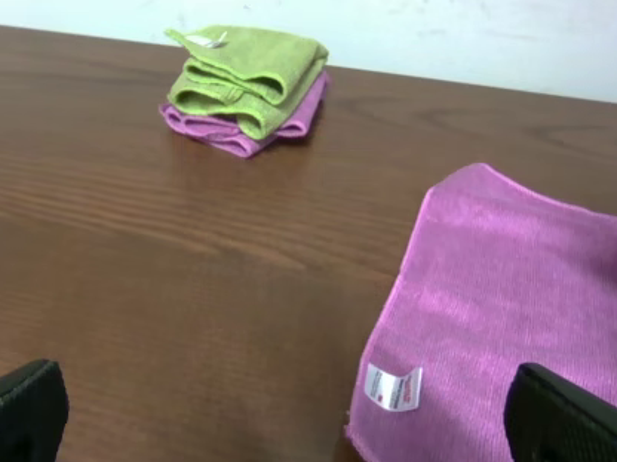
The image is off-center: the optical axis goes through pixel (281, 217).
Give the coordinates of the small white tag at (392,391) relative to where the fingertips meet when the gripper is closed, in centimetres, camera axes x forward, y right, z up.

(16.7, 6.1, -6.2)

